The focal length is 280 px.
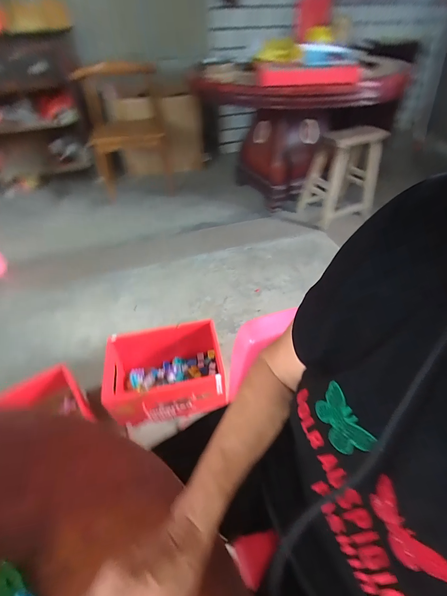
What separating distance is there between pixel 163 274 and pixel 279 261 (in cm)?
64.9

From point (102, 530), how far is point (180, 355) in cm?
75.9

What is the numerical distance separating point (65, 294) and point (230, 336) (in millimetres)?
923

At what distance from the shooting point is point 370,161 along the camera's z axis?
1.733 meters

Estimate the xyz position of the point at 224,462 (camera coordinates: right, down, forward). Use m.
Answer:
(0.001, 0.178, 0.306)

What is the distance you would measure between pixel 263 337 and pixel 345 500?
266mm

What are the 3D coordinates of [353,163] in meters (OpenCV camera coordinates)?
(0.814, -0.842, 1.767)

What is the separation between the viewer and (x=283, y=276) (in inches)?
58.60

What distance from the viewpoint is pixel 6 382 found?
4.067ft

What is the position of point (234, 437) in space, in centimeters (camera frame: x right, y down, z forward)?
(1.3, 15.7, 31.9)

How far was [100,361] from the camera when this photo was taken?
1.250 metres

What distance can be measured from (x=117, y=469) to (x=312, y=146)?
2.212 meters

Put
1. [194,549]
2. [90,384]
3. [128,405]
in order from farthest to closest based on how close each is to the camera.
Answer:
[90,384], [128,405], [194,549]

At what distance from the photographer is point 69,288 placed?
149.7 centimetres

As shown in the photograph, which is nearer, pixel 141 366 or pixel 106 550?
pixel 106 550

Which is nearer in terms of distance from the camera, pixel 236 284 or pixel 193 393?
pixel 193 393

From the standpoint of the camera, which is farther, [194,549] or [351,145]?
[351,145]

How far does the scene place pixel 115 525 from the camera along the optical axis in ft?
1.094

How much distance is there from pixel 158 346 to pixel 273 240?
1050 millimetres

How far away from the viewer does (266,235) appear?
5.969 feet

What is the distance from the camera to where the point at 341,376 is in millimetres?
231

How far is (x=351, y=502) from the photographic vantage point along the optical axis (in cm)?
23.1

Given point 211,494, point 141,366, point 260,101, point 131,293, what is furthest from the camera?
point 260,101
